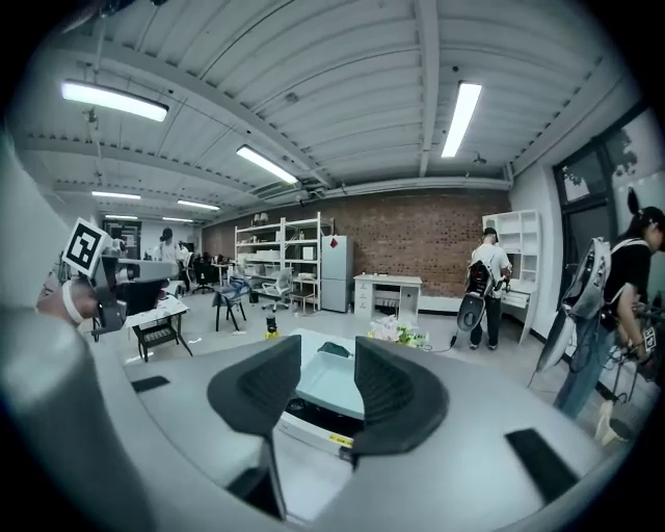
Between the surface at [300, 149] and the surface at [224, 175], the one closer to the camera is the surface at [300, 149].
distance from the surface at [300, 149] to the surface at [396, 147] is roughly 158 cm
In camera coordinates, the surface at [317, 307] has a depth of 341 cm.
In this image, the depth of the surface at [396, 147] is roughly 211 cm.
